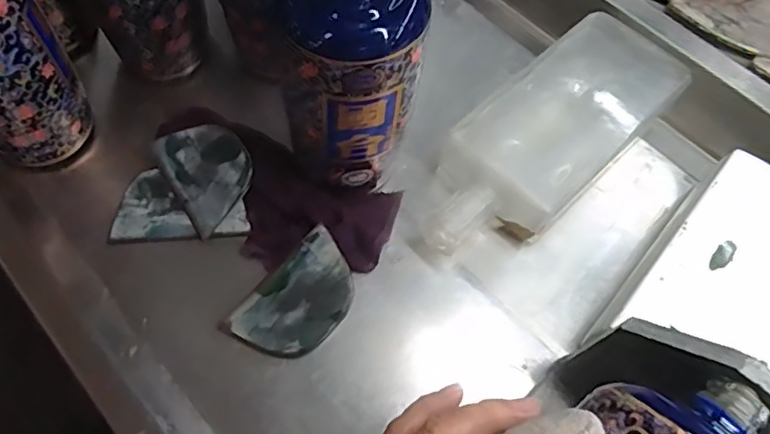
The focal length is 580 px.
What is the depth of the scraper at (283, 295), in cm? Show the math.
Endpoints: (326, 229), (226, 332)
Physical span ≈ 9.4 cm
Apparent span = sqrt((326 - 226)^2 + (332 - 229)^2) = 144 px
Distance = focal length * physical span / apparent span = 580 * 9.4 / 144 = 37.9 cm
